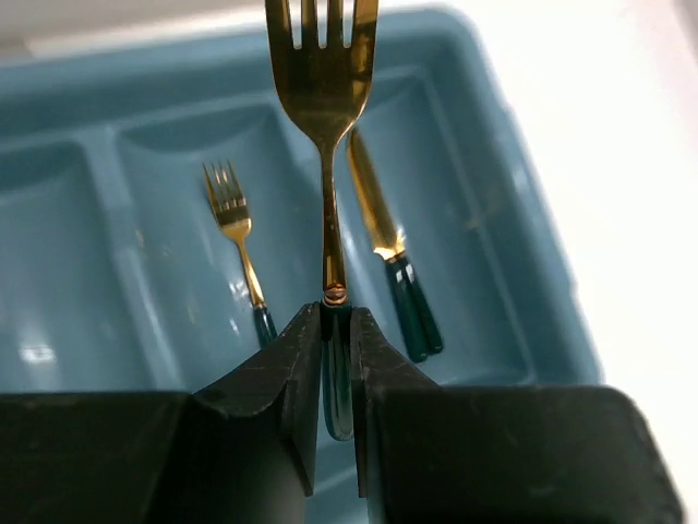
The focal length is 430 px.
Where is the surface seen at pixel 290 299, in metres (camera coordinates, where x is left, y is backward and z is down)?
(0.044, -0.309, 0.023)

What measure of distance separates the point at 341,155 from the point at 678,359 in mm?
387

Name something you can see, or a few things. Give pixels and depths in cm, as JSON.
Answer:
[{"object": "lone fork", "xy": [233, 224], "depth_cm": 30.2}, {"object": "gold fork", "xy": [325, 131], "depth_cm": 12.6}]

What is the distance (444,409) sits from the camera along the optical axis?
3.3 cm

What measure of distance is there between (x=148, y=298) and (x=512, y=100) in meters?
0.361

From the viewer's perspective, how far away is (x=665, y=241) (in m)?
0.436

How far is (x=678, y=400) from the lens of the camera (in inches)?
16.27

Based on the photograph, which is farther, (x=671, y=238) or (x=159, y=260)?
(x=671, y=238)

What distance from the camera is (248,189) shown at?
30.7 centimetres

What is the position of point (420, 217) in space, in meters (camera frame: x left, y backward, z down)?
(-0.056, -0.348, -0.041)

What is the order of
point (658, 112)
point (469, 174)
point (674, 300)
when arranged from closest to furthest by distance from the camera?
point (469, 174) → point (674, 300) → point (658, 112)

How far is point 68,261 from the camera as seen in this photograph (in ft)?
0.894

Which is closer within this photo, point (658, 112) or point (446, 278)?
point (446, 278)

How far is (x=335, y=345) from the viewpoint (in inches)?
5.27

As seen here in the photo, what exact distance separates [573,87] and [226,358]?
41.9 cm

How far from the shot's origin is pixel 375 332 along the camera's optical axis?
0.373ft

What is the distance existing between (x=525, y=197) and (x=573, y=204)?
0.160 metres

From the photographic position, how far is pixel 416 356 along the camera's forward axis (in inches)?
12.97
